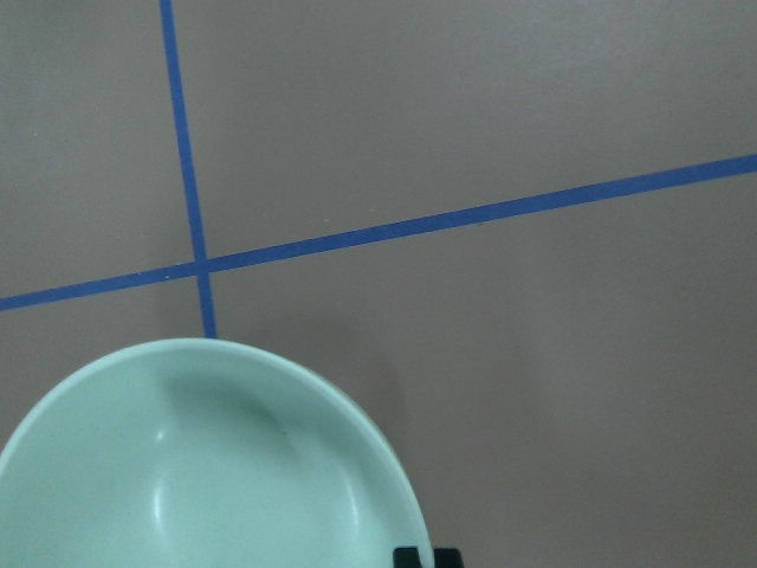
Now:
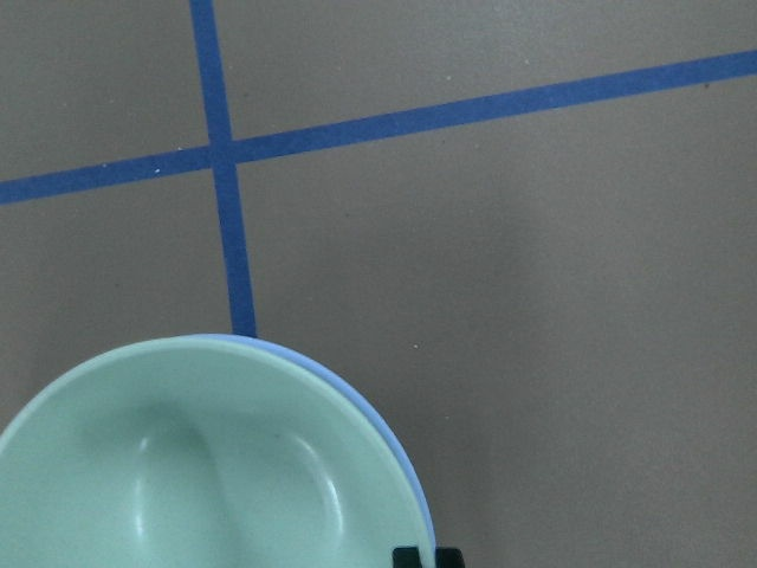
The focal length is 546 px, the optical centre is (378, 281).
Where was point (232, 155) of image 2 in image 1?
[207, 268]
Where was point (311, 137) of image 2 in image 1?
[245, 258]
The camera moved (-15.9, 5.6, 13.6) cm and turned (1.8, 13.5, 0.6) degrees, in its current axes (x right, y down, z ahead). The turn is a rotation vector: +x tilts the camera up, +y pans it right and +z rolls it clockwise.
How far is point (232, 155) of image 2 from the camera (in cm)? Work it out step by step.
Same point in image 1: (207, 268)
Lens distortion: small
Without the rotation = (207, 268) rotated by (-1.8, -13.5, -0.6) degrees = (51, 287)
Disparity in x = 51 - 232 = -181 px
Pixels from centre = 51 - 378 = -327 px
Depth = (focal length × move right - pixels from centre × move ahead) / disparity = (546 × (-15.9) - (-327) × 13.6) / (-181) = (-8681.4 - (-4447.2)) / (-181) = -4234.2 / (-181) = 23.4 cm
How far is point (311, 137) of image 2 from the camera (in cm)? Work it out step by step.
Same point in image 1: (245, 258)
Lens distortion: small
Without the rotation = (245, 258) rotated by (-1.8, -13.5, -0.6) degrees = (98, 276)
Disparity in x = 98 - 311 = -213 px
Pixels from centre = 98 - 378 = -280 px
Depth = (focal length × move right - pixels from centre × move ahead) / disparity = (546 × (-15.9) - (-280) × 13.6) / (-213) = (-8681.4 - (-3808)) / (-213) = -4873.4 / (-213) = 22.9 cm
